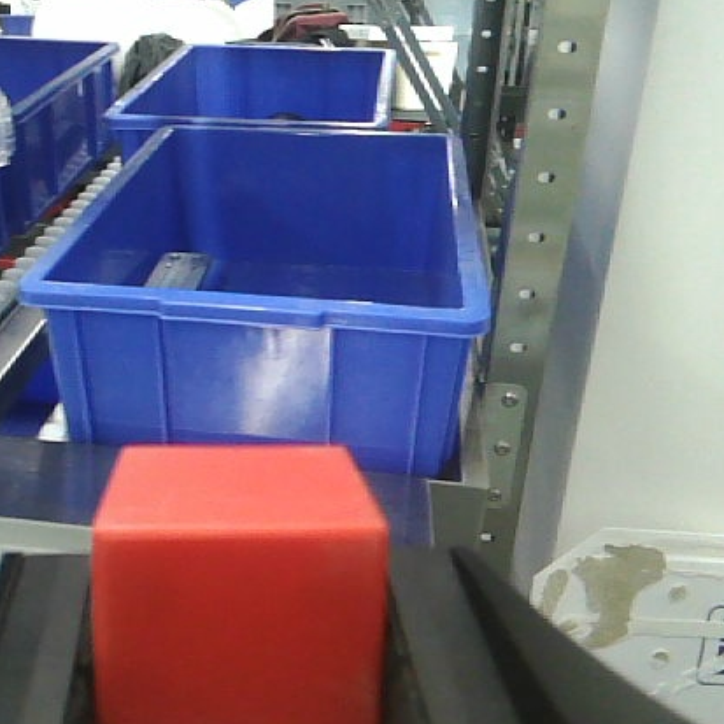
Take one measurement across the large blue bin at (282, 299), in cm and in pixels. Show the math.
Real span ≈ 33.3 cm
Edges: (21, 290), (487, 307)
Apparent span = √((487 - 21)² + (307 - 290)²) = 466 px
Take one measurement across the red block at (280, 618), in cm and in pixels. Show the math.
Real span ≈ 3.4 cm
Edges: (93, 618), (384, 618)
Apparent span = 384 - 93 = 291 px
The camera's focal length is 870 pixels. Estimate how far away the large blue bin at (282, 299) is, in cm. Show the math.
Depth = focal length · real span / apparent span = 870 · 33.3 / 466 = 62.2 cm
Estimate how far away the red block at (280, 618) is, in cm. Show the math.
Depth = focal length · real span / apparent span = 870 · 3.4 / 291 = 10.2 cm
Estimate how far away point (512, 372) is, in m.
0.741
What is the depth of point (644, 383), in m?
0.804
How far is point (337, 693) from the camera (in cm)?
10.5
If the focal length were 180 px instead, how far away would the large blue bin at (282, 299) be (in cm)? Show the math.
Depth = focal length · real span / apparent span = 180 · 33.3 / 466 = 12.9 cm
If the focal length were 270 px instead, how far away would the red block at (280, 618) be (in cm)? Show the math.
Depth = focal length · real span / apparent span = 270 · 3.4 / 291 = 3.2 cm
